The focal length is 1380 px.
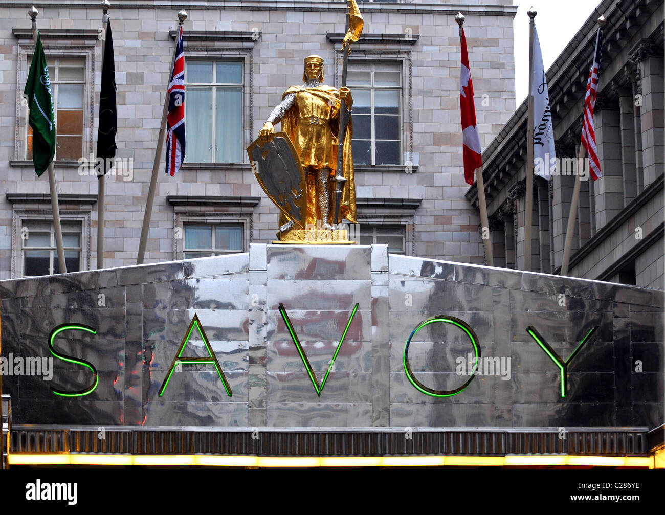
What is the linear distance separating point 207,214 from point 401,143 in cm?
709

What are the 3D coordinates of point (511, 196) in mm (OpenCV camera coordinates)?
(5779, -1968, 44750)

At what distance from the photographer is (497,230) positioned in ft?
157

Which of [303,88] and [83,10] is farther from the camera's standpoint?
[83,10]

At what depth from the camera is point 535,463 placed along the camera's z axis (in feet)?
84.1

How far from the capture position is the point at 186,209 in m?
46.4

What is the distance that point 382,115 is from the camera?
47.8 m

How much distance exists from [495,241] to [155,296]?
23.2 metres

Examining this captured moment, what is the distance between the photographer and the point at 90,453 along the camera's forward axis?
2542cm

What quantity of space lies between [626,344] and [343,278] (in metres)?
5.54

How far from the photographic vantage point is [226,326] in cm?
2614

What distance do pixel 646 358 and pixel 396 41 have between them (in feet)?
78.9

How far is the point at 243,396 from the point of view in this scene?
85.0 ft

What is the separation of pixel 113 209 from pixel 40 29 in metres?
7.03

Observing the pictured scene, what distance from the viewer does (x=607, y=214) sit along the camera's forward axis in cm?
3756

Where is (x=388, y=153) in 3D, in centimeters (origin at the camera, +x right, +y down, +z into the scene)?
(192, -357, 4753)

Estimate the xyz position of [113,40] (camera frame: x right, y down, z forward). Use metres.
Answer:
(-7.53, -7.47, 47.69)

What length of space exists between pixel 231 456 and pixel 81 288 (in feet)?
14.3

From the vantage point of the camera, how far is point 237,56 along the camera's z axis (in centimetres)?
4778

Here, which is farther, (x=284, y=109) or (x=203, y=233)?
(x=203, y=233)

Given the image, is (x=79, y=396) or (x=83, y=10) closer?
(x=79, y=396)
